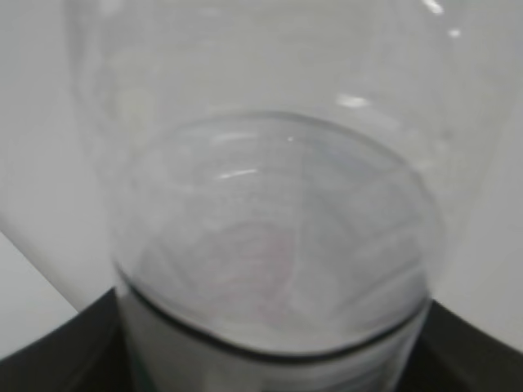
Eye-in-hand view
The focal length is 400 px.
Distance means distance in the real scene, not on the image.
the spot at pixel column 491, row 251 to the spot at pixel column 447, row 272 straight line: 0.037 meters
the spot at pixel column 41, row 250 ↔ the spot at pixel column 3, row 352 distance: 0.152 meters
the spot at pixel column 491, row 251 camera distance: 0.320 meters
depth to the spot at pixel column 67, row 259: 0.523 meters
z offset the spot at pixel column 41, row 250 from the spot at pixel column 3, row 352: 0.124 meters
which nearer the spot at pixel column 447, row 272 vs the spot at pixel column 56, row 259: The spot at pixel column 447, row 272
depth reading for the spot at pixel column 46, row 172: 0.490 meters
